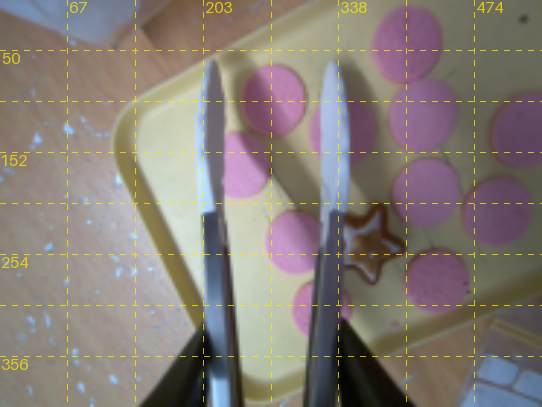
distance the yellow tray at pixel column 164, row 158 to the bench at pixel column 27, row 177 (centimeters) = 10.8
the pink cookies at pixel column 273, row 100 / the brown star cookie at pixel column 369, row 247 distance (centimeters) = 10.9
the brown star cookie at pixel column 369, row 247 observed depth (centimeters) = 14.5
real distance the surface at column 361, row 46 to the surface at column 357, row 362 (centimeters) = 16.3
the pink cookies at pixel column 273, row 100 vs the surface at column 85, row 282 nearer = pink cookies at pixel column 273, row 100
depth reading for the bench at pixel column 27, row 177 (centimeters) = 16.8
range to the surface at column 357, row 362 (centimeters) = 7.2
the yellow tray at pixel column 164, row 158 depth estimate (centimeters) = 16.1
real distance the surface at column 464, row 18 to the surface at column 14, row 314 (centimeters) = 38.4
